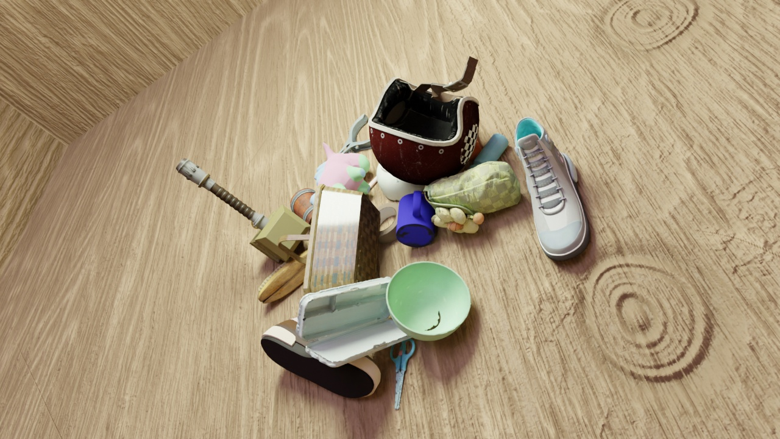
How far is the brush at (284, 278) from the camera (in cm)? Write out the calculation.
Edge pixels: (261, 302), (302, 263)
Physical size across the line of sight ≈ 13.3 cm
Apparent size = √((302 − 261)² + (302 − 263)²) = 57 px
Focal length ≈ 560 px
Distance = focal length × physical size / apparent size = 560 × 13.3 / 57 = 130.7 cm
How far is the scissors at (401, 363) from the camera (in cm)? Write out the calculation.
Edge pixels: (413, 339), (394, 409)
Physical size across the line of sight ≈ 13.0 cm
Apparent size = √((413 − 394)² + (409 − 339)²) = 73 px
Distance = focal length × physical size / apparent size = 560 × 13.0 / 73 = 99.7 cm
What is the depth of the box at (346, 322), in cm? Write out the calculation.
Edge pixels: (296, 334), (387, 305)
Physical size across the line of sight ≈ 17.2 cm
Apparent size = √((387 − 296)² + (334 − 305)²) = 96 px
Distance = focal length × physical size / apparent size = 560 × 17.2 / 96 = 100.3 cm
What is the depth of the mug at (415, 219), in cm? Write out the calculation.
Edge pixels: (415, 191), (415, 247)
Physical size across the line of sight ≈ 11.7 cm
Apparent size = 247 − 191 = 56 px
Distance = focal length × physical size / apparent size = 560 × 11.7 / 56 = 117.0 cm
